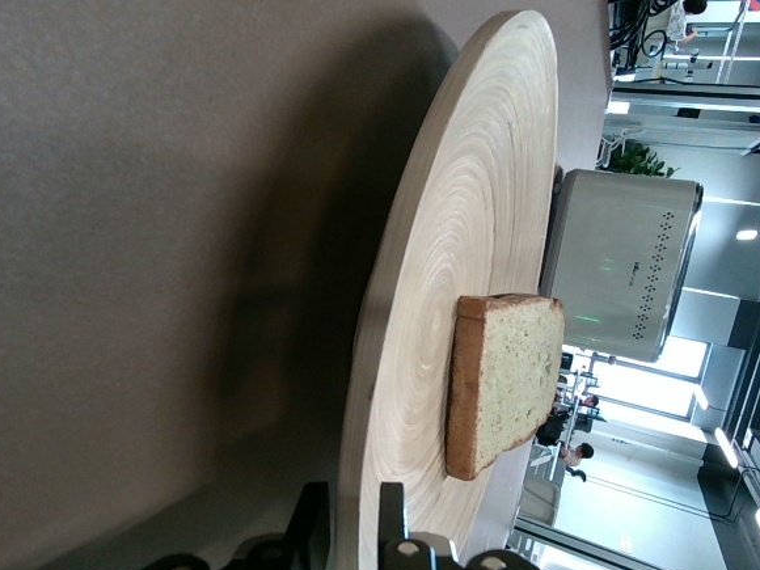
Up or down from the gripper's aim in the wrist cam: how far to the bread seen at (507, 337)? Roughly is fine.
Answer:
Up 4 cm
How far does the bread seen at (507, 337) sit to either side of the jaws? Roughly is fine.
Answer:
Right 8 cm
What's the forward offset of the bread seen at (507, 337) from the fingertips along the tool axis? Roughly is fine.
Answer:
14 cm
